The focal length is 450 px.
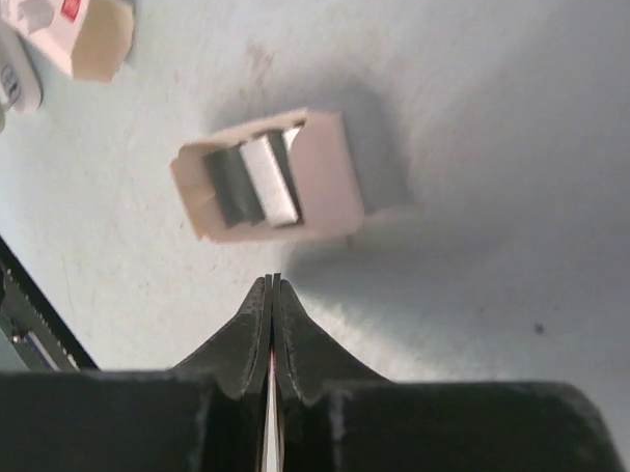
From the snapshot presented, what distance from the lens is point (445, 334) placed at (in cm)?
12.5

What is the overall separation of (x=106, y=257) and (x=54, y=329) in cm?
15.4

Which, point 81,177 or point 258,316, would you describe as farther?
point 81,177

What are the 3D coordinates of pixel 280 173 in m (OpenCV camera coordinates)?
(-0.010, -0.018, 0.129)

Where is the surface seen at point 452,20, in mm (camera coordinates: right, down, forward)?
(28, -45, 95)

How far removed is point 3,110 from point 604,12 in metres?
0.23

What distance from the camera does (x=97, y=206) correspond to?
21.7cm

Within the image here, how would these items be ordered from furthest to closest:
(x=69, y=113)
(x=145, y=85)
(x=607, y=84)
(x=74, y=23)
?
1. (x=69, y=113)
2. (x=145, y=85)
3. (x=74, y=23)
4. (x=607, y=84)

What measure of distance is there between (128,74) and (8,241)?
24.2cm

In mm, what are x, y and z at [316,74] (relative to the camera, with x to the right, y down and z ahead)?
(0, -42, 118)

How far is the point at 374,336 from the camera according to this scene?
0.14 meters

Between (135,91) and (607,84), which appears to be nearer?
(607,84)

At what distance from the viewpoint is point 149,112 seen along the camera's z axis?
164 millimetres

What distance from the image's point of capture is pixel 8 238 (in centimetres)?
32.3

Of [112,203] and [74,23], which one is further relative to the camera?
[112,203]

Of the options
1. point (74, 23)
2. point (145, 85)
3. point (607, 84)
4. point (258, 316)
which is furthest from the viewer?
point (145, 85)

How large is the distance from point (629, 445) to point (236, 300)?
0.13 meters

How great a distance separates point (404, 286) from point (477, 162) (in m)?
0.04

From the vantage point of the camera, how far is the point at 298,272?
14.9 centimetres

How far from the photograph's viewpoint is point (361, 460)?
0.100ft

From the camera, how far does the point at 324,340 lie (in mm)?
92

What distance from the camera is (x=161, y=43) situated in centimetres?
14.7

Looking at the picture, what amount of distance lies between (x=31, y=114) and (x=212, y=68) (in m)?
0.15
